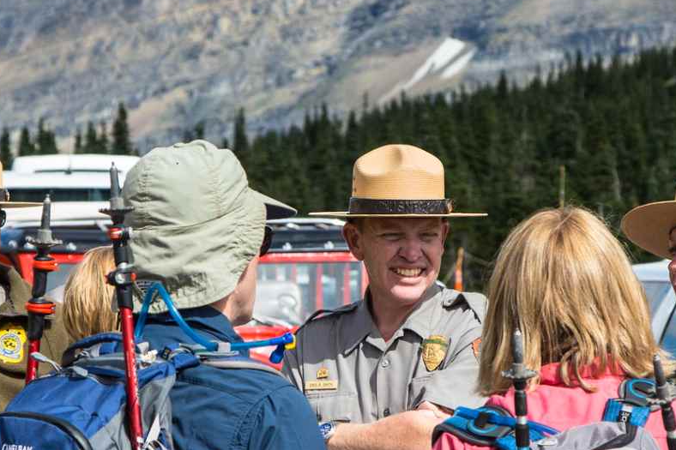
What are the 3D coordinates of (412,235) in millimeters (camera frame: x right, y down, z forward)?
(203, 29, 4791)

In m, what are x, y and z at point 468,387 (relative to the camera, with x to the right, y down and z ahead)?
(0.34, 0.42, 4.46)

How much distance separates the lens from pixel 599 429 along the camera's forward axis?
2976 millimetres

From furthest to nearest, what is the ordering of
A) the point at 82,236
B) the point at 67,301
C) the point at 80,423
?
the point at 82,236 > the point at 67,301 > the point at 80,423

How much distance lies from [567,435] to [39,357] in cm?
177

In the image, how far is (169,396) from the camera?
302 centimetres

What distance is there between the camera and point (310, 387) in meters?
4.68

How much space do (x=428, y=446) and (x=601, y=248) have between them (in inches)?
38.0

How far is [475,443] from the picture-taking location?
3.04 m

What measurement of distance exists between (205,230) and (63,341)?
1.66 metres

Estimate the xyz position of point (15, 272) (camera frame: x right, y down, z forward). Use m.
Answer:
(-0.94, 0.14, 5.12)

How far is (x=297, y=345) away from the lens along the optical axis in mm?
4831

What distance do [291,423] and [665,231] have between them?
191cm

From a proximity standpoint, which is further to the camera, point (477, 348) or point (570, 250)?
point (477, 348)

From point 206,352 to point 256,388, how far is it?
0.42 feet

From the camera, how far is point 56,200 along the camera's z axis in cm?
1571

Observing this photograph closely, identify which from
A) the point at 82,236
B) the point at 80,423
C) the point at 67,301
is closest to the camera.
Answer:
the point at 80,423

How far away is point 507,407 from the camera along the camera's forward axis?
3.19m

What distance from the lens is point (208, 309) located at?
3.27 meters

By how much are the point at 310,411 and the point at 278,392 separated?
10 cm

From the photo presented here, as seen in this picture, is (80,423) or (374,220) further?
(374,220)

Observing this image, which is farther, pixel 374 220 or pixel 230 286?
pixel 374 220

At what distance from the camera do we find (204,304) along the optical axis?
10.7 ft
